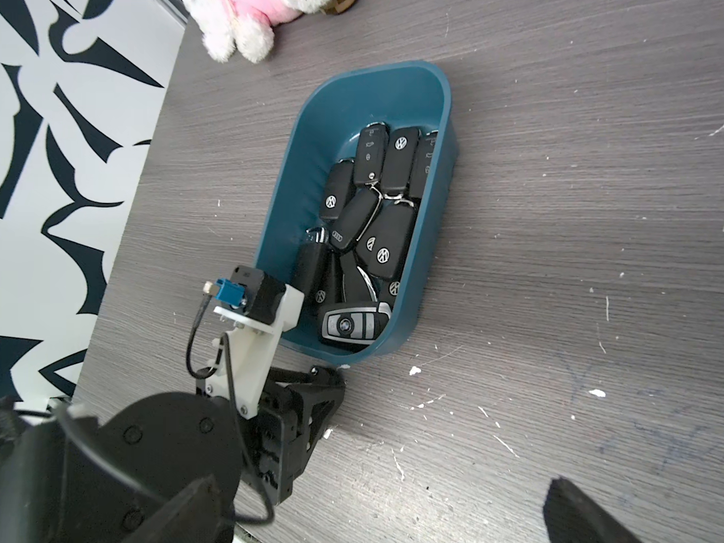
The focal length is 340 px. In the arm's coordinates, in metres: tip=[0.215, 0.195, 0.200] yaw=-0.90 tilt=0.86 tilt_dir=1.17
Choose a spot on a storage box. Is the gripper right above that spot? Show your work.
Storage box: at (423, 96)
Spot straight below the gripper: (517, 436)
Error right in the image ≈ -0.047 m
Error up in the image ≈ 0.270 m
Image right, in the arm's axes = (cos(yaw), sin(yaw)) = (cos(-0.90), sin(-0.90)) = (0.622, -0.783)
Image up, in the arm's axes = (-sin(yaw), cos(yaw)) = (0.783, 0.622)
Move = error right · image right + error up · image up = -0.047 · (0.622, -0.783) + 0.270 · (0.783, 0.622) = (0.182, 0.205) m
New position = tip + move = (0.215, 0.195) + (0.182, 0.205) = (0.397, 0.400) m
Length of the move = √(0.182² + 0.205²) = 0.274 m
Lined up (within 0.02 m)? 0.274 ≥ 0.02, so no
